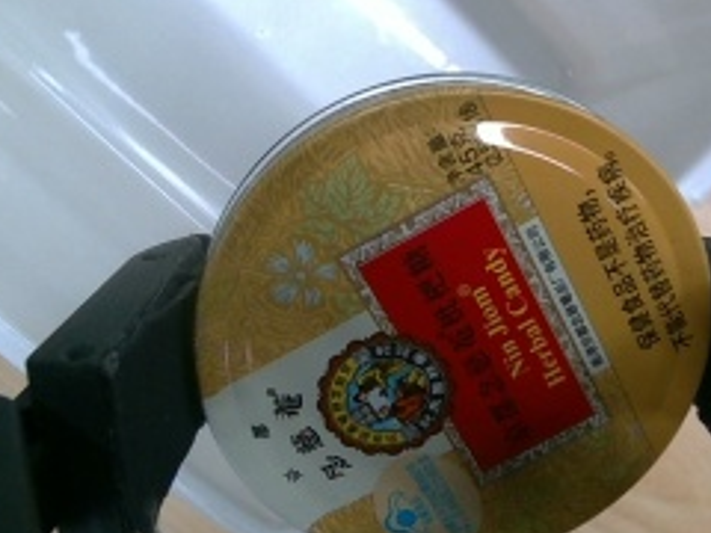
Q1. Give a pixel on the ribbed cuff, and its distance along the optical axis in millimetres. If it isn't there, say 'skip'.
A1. skip

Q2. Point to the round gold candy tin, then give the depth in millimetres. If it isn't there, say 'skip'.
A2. (451, 321), 72 millimetres

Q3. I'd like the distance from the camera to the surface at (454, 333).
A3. Roughly 73 millimetres

